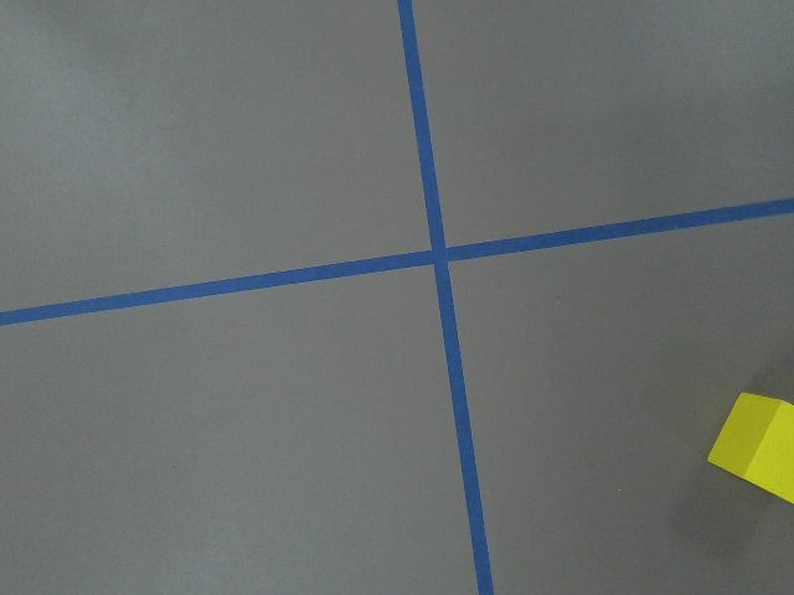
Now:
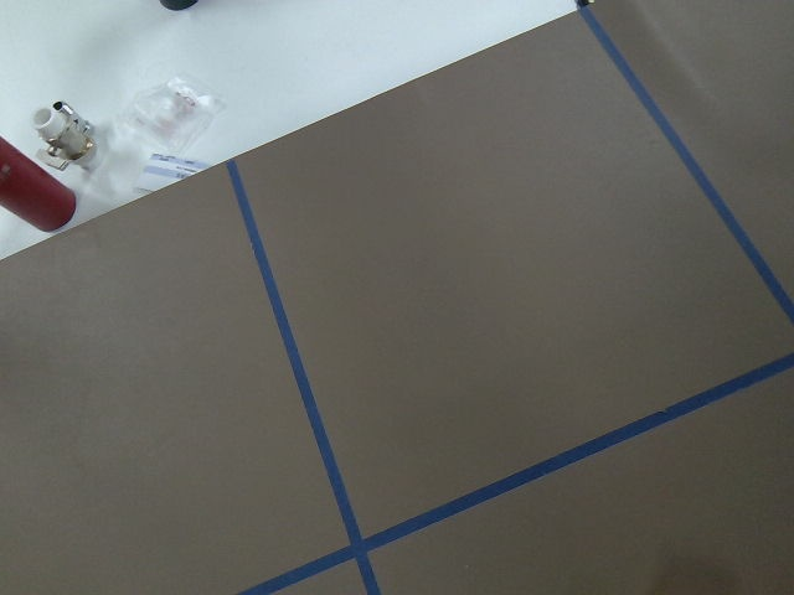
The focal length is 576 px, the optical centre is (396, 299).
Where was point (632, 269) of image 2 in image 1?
out of view
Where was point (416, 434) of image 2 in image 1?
[535, 151]
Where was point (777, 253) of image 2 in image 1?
out of view
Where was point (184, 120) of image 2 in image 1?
out of view
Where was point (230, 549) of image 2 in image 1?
[296, 225]
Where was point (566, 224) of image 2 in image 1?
out of view
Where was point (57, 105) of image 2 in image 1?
out of view
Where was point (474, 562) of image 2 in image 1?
[565, 299]
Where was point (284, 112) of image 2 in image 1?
out of view
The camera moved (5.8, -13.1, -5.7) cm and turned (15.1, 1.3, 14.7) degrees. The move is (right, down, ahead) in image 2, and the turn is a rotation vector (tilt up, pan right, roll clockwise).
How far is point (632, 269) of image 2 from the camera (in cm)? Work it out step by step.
In image 1: out of view, so can't triangulate
Depth by eye ≈ 50.7 cm
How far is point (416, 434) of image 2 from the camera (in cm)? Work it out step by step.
In image 1: (535, 151)
Lens distortion: small
Corrected for the turn = (535, 151) rotated by (-15.1, -1.3, -14.7) degrees = (495, 277)
Shift in y = 277 - 434 = -157 px
Pixels from centre = 277 - 299 = -22 px
Depth = (focal length × move down - pixels from centre × move ahead) / shift = (576 × (-13.1) - (-22) × (-5.7)) / (-157) = (-7545.6 - 125.4) / (-157) = -7671 / (-157) = 48.9 cm
